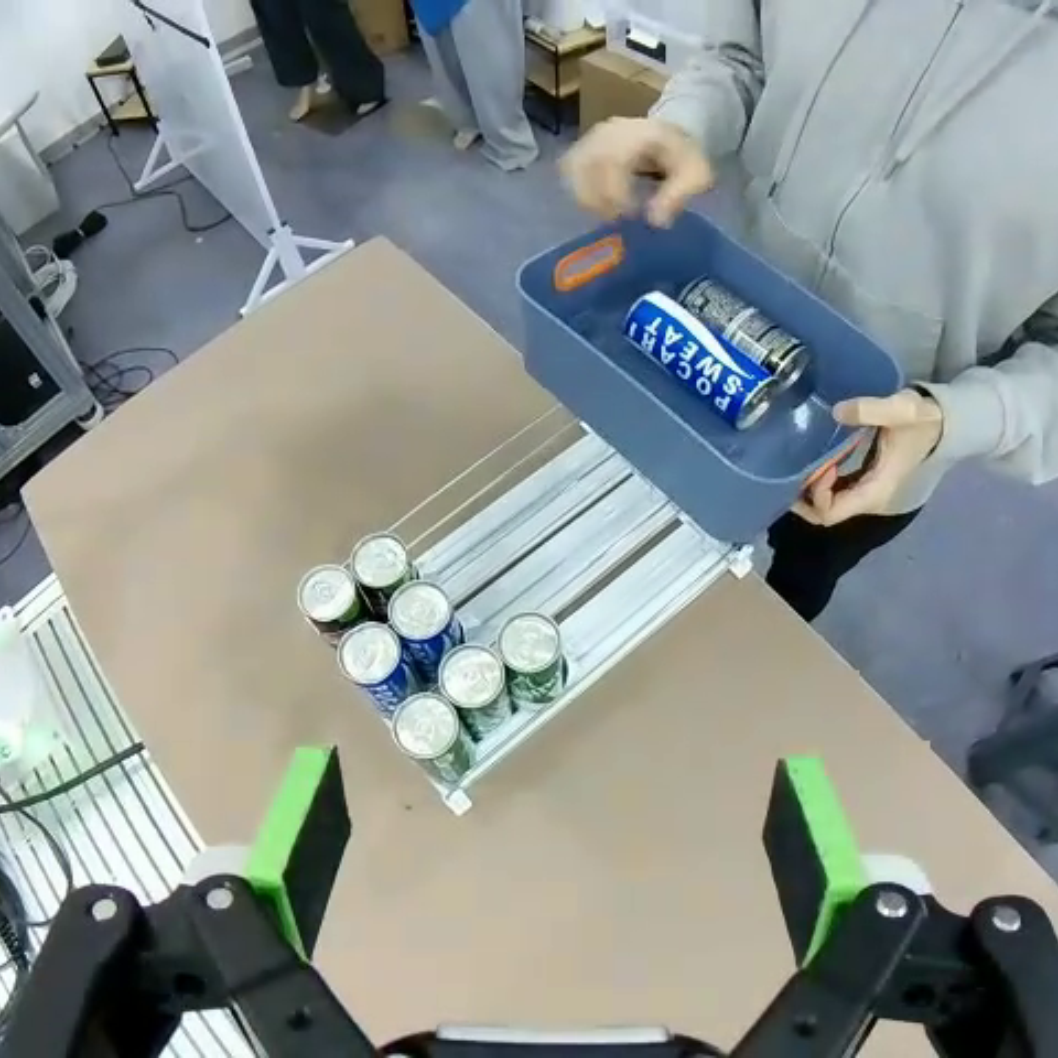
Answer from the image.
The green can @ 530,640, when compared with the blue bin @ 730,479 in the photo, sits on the left.
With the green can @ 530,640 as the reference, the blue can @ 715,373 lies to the right in the picture.
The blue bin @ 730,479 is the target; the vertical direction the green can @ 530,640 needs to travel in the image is up.
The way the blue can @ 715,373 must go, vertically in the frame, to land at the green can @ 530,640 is down.
